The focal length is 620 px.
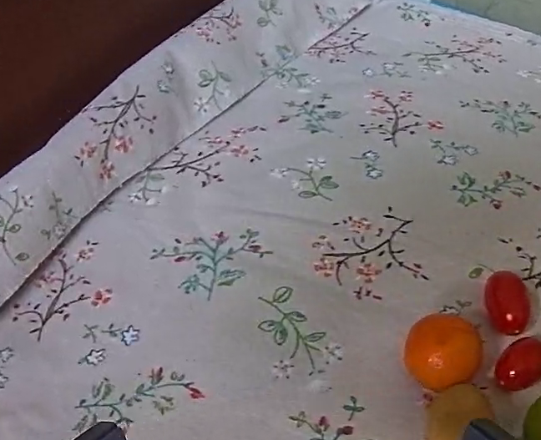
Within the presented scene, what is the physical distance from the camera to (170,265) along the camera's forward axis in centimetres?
29.9

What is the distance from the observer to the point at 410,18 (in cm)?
47.8

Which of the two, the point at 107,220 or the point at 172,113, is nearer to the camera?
the point at 107,220

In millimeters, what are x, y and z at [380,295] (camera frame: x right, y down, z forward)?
(50, 34, 278)

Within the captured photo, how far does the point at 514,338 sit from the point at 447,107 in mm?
180

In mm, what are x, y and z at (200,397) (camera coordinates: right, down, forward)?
(-29, 71, 244)

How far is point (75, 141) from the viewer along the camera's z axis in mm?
315

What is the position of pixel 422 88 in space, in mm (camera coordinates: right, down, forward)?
(100, -89, 402)

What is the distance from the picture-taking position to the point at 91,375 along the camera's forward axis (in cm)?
25.6

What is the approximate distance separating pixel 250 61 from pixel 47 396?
0.855 feet

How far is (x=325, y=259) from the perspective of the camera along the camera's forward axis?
0.964 feet

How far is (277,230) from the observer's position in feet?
1.012

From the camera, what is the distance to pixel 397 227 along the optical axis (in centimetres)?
30.4

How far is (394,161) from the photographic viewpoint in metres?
0.344

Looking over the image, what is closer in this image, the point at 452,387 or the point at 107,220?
the point at 452,387

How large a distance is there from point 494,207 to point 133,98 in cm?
20.7

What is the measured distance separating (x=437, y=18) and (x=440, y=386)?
34.7cm

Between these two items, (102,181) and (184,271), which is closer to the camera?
(184,271)

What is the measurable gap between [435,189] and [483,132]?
0.234ft

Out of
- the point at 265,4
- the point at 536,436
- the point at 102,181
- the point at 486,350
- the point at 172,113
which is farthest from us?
the point at 265,4

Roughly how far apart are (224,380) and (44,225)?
0.123 metres

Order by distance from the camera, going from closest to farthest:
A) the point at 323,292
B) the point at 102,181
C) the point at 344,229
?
1. the point at 323,292
2. the point at 344,229
3. the point at 102,181

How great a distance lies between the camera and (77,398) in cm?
24.7
